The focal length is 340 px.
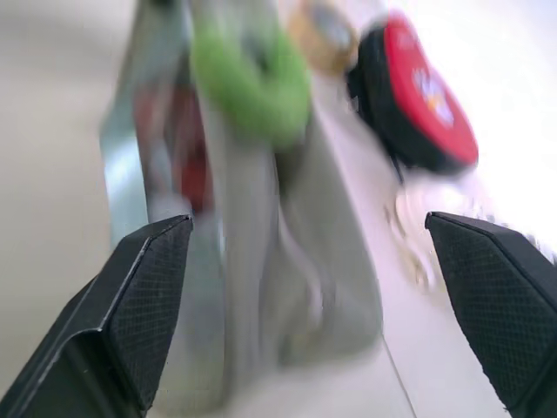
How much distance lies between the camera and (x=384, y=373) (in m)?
0.309

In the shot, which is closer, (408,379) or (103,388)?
(103,388)

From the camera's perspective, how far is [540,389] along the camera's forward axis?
61 mm

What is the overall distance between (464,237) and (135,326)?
7.7 cm

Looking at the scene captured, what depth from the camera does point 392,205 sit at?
421 mm

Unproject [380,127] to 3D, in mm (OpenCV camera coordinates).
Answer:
(134, -102, 431)

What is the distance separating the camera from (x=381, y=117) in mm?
429

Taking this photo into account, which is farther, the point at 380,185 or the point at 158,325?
the point at 380,185

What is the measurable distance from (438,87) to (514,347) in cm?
53.0

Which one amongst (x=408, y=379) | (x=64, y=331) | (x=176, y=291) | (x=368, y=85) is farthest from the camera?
(x=368, y=85)

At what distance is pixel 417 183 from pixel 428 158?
0.038m

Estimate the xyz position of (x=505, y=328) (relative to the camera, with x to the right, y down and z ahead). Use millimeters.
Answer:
(46, 24, 67)

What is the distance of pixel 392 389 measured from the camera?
305mm

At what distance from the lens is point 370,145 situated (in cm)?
48.4

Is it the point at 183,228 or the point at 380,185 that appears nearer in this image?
the point at 183,228

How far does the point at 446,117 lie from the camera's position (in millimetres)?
474

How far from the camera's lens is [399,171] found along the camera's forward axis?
465mm

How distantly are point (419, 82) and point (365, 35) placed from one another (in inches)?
3.92

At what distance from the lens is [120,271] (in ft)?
0.216

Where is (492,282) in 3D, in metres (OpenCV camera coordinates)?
(0.046, 0.016, 0.072)

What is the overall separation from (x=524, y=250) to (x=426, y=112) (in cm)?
42.8

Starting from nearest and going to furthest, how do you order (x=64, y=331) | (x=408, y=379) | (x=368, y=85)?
(x=64, y=331) → (x=408, y=379) → (x=368, y=85)

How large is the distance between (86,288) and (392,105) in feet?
1.414
